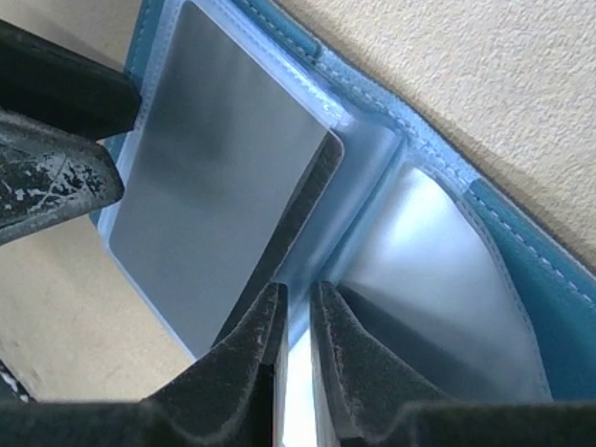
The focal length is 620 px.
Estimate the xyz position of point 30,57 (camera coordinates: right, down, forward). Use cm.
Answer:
(-6.4, -4.0, 14.9)

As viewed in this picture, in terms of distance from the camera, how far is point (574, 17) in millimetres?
101

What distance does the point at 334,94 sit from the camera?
126 mm

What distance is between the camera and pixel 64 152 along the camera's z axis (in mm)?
127

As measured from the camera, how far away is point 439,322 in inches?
5.07

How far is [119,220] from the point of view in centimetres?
18.2

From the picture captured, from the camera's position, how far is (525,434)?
0.033m

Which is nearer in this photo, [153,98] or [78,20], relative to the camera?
[153,98]

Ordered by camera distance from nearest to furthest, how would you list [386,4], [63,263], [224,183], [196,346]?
1. [386,4]
2. [224,183]
3. [196,346]
4. [63,263]

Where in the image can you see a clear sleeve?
[423,284]

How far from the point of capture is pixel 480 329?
0.124 metres

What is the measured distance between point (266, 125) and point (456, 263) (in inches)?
1.99

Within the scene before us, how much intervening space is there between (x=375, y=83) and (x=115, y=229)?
0.314 ft

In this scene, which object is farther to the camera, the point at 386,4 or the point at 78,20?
the point at 78,20

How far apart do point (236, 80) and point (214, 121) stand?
1.2 cm

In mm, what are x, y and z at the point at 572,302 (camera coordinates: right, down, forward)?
(51, 15, 113)

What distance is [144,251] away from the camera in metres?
0.177
